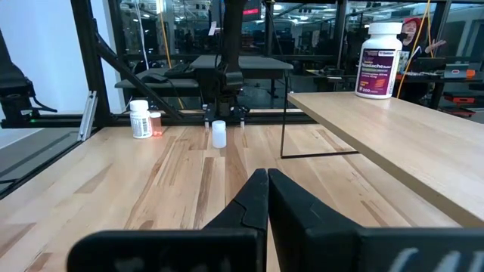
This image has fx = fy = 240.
Lateral shift needed to align the end effector with the magenta label at 375,78?
a) right by 218 millimeters b) left by 218 millimeters

a

Teleop check — nudging the hand 900 millimeters forward, would it still be short of the magenta label at 375,78?
a) No b) Yes

a

